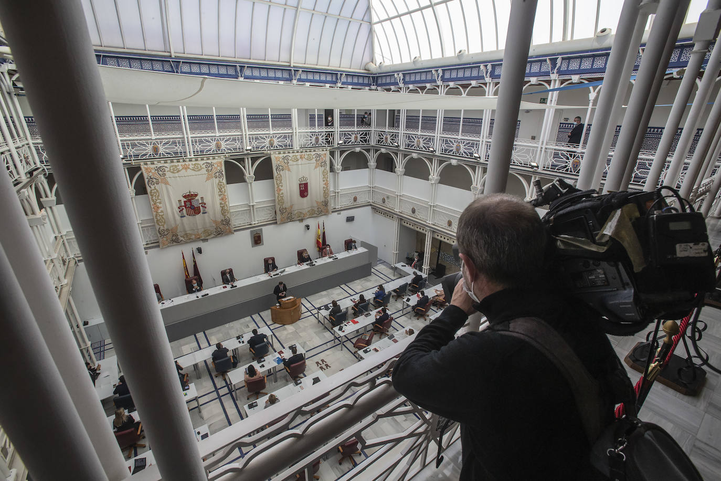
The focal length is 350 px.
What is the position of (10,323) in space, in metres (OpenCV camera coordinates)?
(-0.64, 0.15, 0.63)

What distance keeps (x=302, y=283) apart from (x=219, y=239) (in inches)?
143

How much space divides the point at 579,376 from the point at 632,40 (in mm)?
2627

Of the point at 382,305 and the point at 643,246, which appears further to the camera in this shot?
the point at 382,305

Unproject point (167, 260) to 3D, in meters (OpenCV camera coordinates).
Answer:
(-6.87, 0.70, 12.31)

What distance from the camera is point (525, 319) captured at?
120 cm

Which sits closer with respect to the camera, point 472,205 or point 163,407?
point 163,407

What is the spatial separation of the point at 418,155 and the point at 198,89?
1284 cm

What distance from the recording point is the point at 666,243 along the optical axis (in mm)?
1063

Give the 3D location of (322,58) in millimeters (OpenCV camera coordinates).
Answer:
(-1639, -7941, 15133)

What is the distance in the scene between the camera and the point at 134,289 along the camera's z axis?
2.65 ft

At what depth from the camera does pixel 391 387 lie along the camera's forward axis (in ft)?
6.00

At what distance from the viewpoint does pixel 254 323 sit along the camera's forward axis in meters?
11.8

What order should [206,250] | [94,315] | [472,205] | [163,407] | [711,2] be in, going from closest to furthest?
1. [163,407]
2. [472,205]
3. [711,2]
4. [94,315]
5. [206,250]

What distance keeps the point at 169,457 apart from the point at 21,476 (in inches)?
208

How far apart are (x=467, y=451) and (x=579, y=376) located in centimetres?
67

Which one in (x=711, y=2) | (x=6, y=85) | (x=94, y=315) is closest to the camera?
(x=711, y=2)

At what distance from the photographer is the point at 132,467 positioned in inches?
207

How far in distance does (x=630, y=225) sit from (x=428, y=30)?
49.7ft

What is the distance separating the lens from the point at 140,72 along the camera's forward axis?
6.37 feet

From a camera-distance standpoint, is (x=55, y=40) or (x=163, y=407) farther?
(x=163, y=407)

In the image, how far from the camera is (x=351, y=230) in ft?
56.5

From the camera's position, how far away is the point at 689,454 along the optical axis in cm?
271
